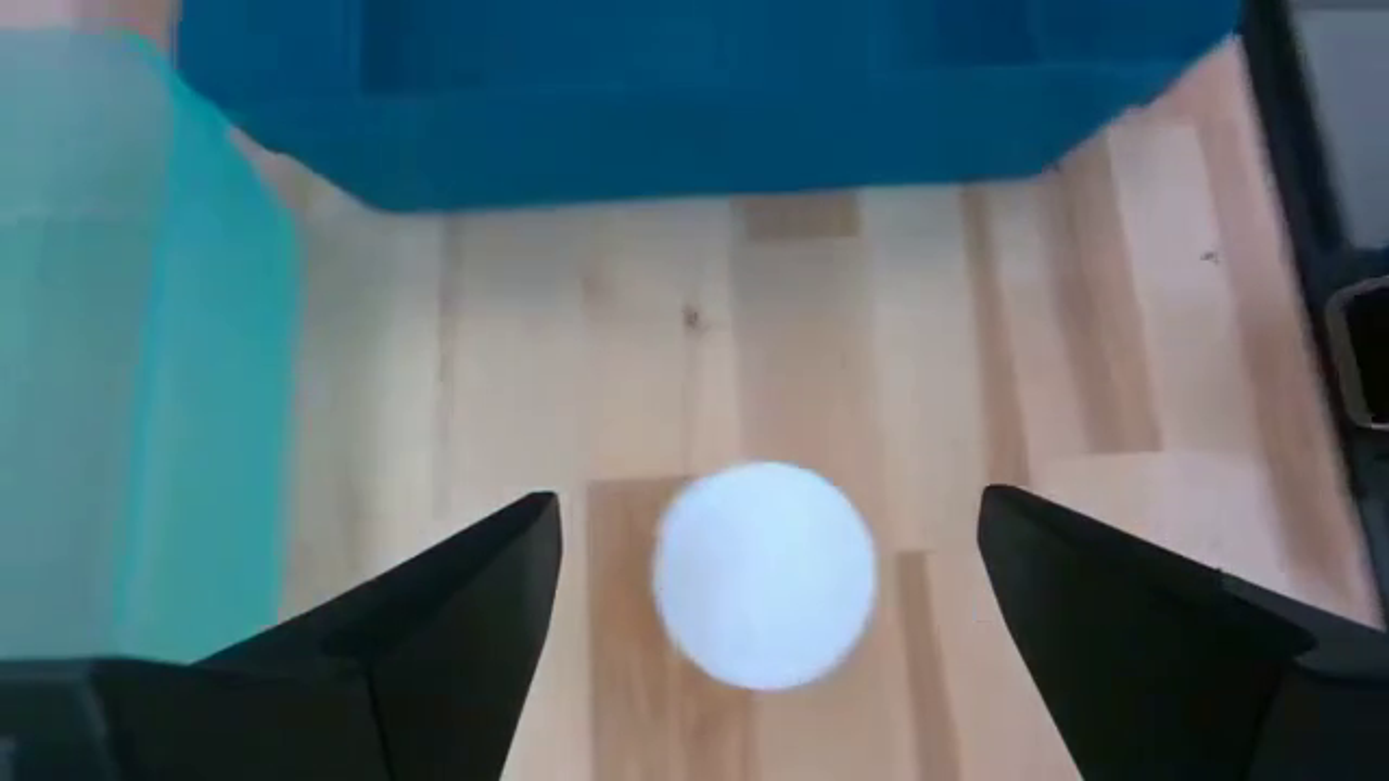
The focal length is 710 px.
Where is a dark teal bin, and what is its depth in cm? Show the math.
Position in the image: (456, 105)
Edges: (220, 105), (1131, 105)
Span in pixels = 1131 - 220 = 911 px
Real span ≈ 23.0 cm
Distance from the camera = focal length × real span / span in pixels = 710 × 23.0 / 911 = 17.9 cm
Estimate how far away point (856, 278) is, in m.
0.226
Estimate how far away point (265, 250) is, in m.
0.198
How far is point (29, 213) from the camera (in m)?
0.222
